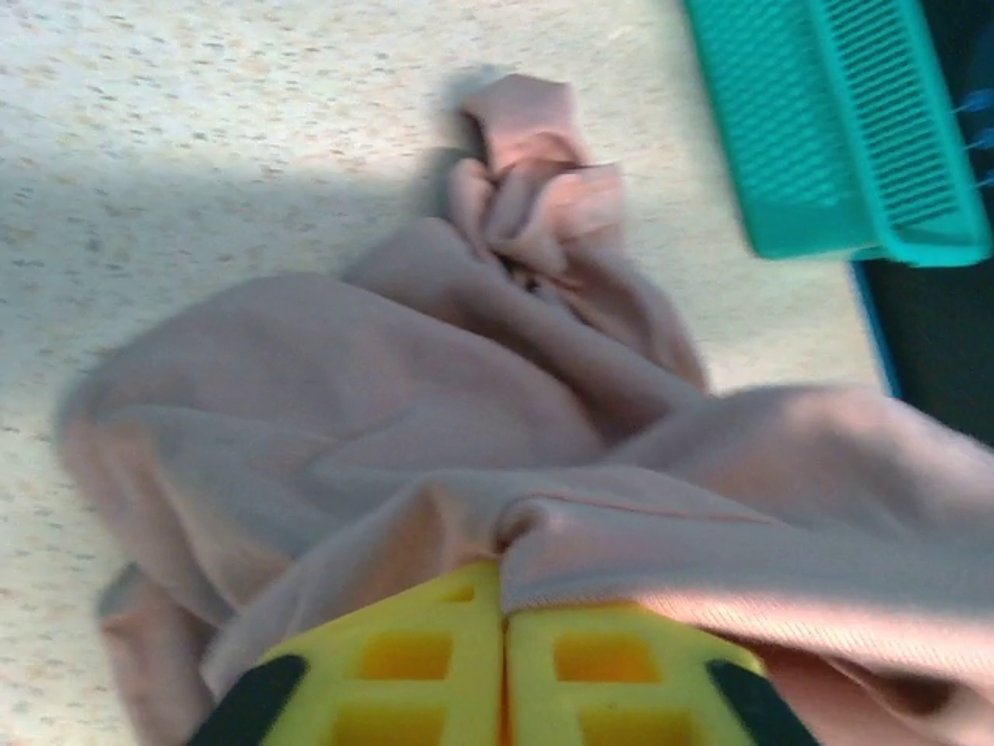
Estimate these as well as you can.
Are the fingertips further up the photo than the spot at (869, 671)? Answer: yes
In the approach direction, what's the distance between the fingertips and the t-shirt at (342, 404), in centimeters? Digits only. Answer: 10.2
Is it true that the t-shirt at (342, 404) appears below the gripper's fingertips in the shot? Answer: no
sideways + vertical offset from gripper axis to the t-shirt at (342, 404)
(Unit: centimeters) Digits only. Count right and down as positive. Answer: -5.3, 2.6
